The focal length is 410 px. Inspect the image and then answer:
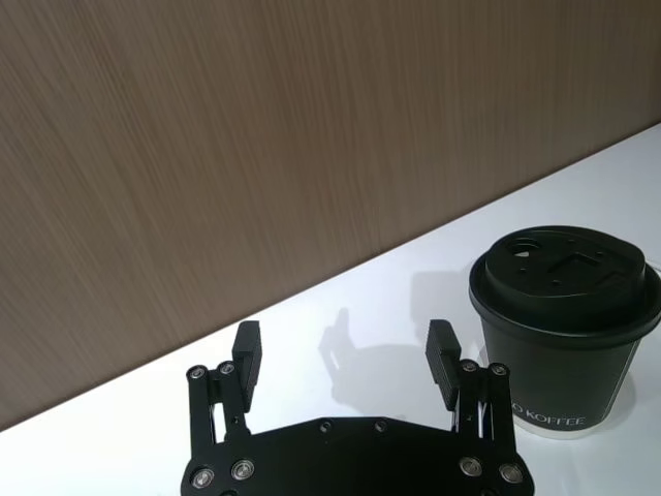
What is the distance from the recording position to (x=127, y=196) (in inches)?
12.47

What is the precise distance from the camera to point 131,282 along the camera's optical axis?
1.127 ft

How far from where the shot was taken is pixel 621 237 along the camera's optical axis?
380mm

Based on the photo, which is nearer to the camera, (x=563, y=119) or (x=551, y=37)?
(x=551, y=37)

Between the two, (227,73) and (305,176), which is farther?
(305,176)

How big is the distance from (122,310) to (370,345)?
8.44 inches

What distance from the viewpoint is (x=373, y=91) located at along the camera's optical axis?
0.375 metres

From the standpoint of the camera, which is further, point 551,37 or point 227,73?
point 551,37

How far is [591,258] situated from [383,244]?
262 millimetres

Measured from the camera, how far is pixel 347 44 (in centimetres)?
34.8

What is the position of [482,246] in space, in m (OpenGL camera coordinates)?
(0.157, 0.004, -0.416)

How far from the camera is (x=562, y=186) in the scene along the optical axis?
487 mm

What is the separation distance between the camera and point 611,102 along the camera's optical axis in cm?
53.2

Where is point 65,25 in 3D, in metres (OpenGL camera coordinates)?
(-0.172, 0.146, -0.261)

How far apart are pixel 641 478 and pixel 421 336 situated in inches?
6.11

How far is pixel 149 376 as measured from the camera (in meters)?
0.356

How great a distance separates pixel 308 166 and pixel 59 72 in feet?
0.649

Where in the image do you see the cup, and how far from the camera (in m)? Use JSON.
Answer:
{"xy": [563, 320], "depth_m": 0.183}
